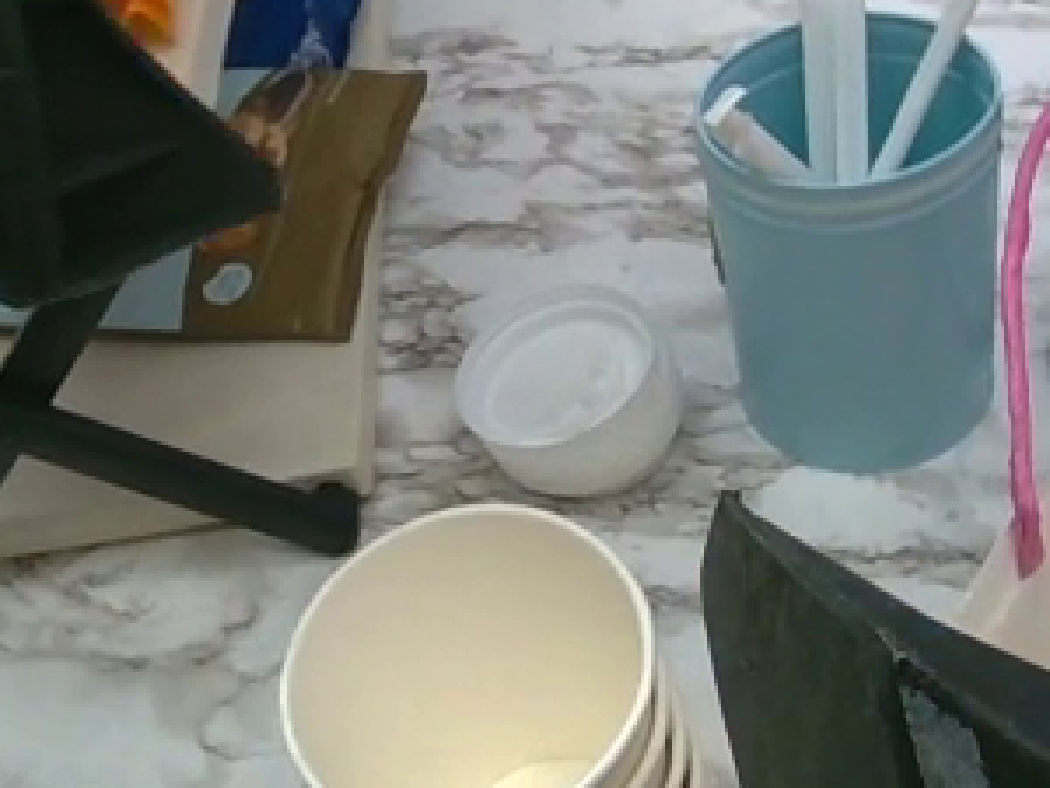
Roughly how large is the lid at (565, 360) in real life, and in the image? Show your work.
Real span ~ 8.9 cm
Edge pixels: (481, 432), (631, 306)
Apparent span = sqrt((631 - 481)**2 + (432 - 306)**2) = 196 px
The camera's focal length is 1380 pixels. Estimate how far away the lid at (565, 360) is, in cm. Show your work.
Depth = focal length * real span / apparent span = 1380 * 8.9 / 196 = 62.7 cm
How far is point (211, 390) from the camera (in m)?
0.713
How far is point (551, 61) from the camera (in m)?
0.842
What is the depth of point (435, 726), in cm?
37.4
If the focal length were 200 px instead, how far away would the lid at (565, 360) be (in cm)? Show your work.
Depth = focal length * real span / apparent span = 200 * 8.9 / 196 = 9.1 cm
